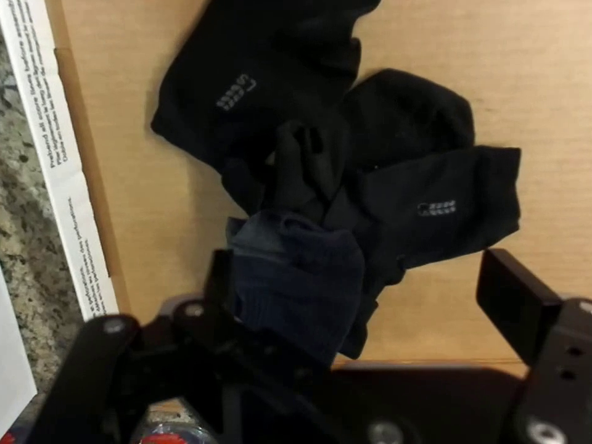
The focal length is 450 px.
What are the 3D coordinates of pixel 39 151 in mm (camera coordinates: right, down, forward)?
(-144, -40, 247)

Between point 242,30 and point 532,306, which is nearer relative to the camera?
point 532,306

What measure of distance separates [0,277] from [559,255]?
38.5cm

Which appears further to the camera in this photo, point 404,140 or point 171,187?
point 171,187

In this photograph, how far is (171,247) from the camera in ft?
1.008

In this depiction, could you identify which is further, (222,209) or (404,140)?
(222,209)

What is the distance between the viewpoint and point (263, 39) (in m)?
0.243

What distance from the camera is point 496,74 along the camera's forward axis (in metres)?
0.259

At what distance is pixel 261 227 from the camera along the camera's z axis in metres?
0.241

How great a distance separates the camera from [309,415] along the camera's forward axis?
75mm

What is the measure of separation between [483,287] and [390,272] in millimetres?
113

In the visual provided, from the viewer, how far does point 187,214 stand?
0.297 metres

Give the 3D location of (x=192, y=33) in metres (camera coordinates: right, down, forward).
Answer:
(-0.057, -0.103, 0.246)

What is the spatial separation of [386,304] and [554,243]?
0.375ft

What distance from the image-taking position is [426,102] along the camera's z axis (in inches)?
9.88

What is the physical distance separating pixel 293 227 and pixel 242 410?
144 millimetres

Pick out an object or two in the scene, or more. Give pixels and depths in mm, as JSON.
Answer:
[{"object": "navy sock", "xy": [297, 277], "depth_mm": 242}, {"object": "socks", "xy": [279, 105], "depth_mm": 255}]

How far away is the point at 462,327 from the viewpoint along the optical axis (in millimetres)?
327
